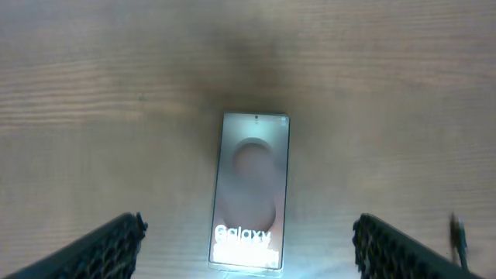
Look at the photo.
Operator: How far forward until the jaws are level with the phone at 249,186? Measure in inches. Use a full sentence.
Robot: Looking down the gripper's axis, the fingertips are behind the phone at 249,186 by 5.9 in.
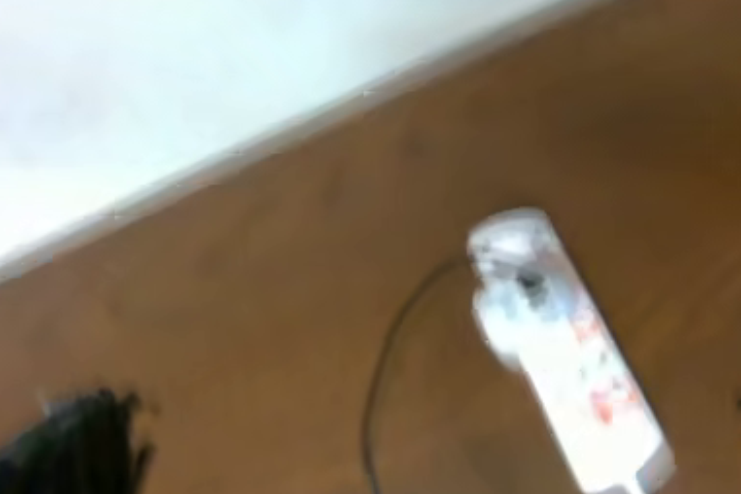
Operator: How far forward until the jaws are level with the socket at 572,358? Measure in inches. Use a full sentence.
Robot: Looking down the gripper's axis, the fingertips are behind the socket at 572,358 by 11.8 in.
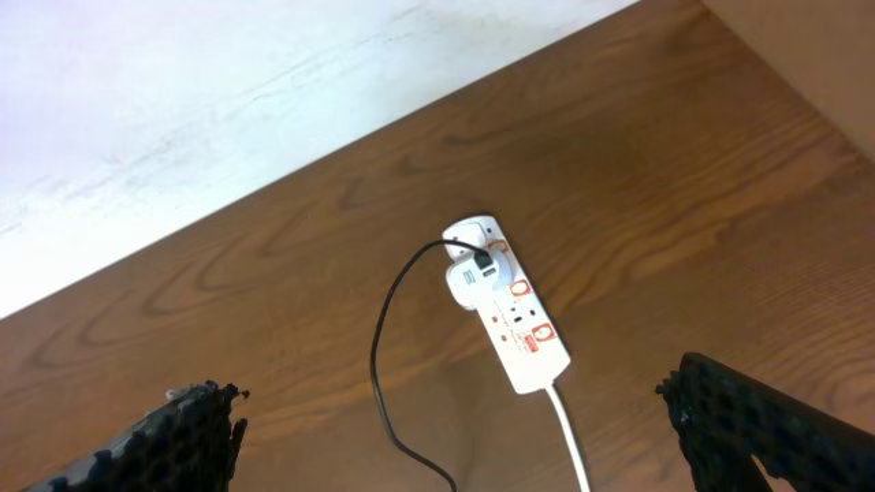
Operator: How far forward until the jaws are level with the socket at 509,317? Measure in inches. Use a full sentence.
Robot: Looking down the gripper's axis, the fingertips are behind the socket at 509,317 by 13.4 in.
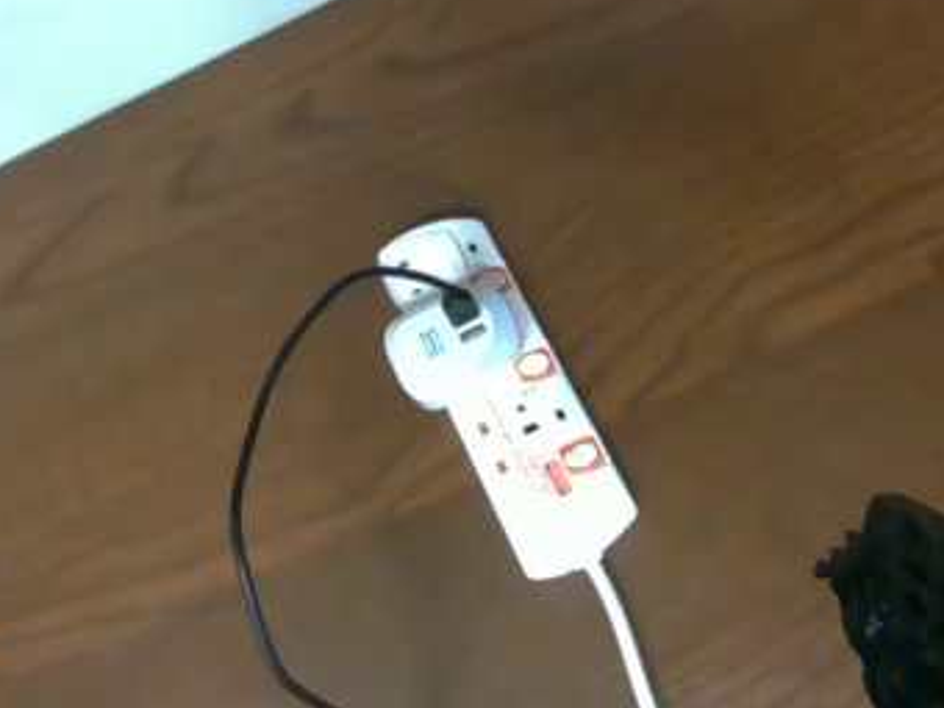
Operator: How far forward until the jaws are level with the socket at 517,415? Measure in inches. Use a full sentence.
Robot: Looking down the gripper's axis, the fingertips are behind the socket at 517,415 by 13.5 in.
